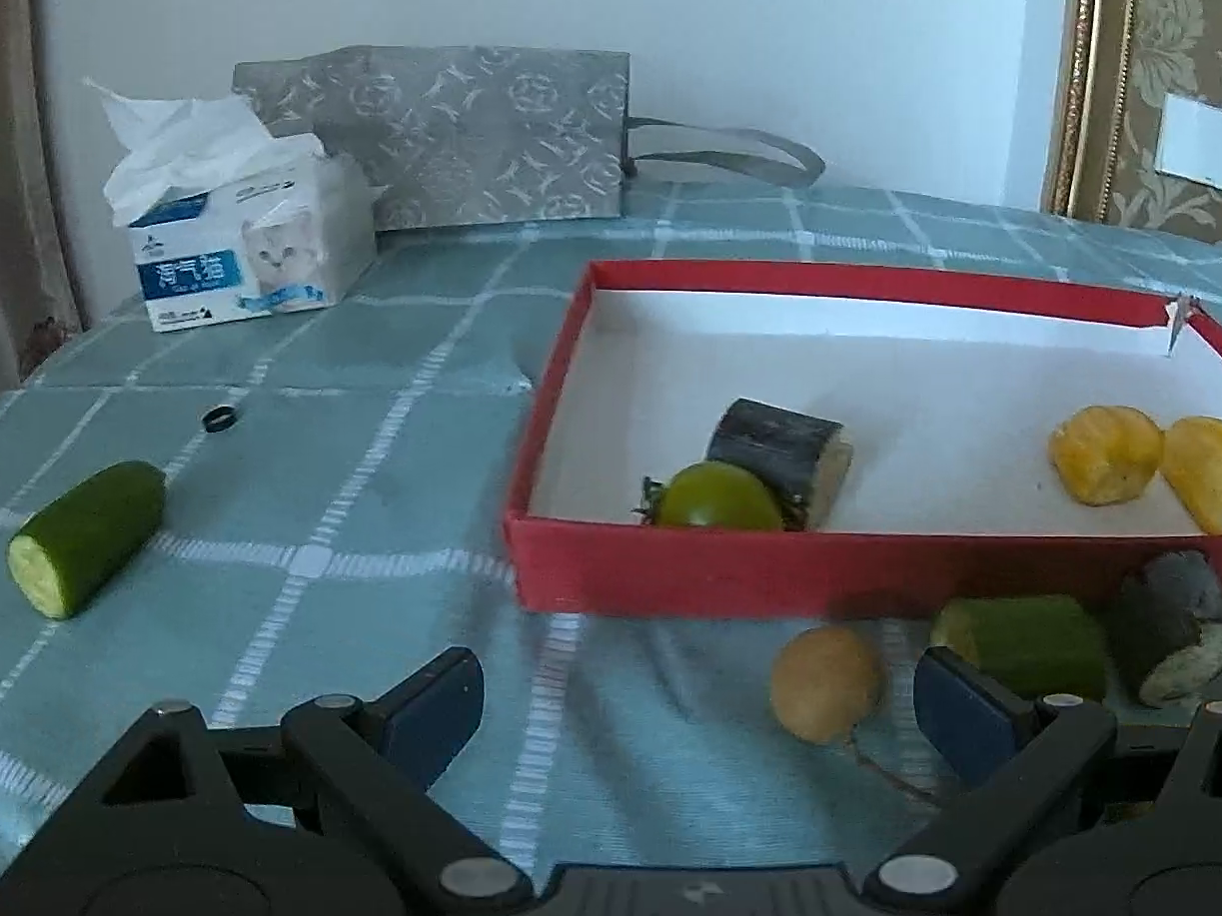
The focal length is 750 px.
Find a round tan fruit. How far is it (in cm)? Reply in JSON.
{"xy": [824, 682], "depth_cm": 16.3}
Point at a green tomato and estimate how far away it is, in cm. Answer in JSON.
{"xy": [719, 496], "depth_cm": 19.6}
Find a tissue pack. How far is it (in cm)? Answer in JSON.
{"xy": [243, 255], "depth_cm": 34.7}
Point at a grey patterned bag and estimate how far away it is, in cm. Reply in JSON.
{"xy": [467, 132], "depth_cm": 45.3}
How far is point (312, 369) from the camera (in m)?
0.32
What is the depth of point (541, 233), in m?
0.48
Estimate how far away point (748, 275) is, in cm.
34.2
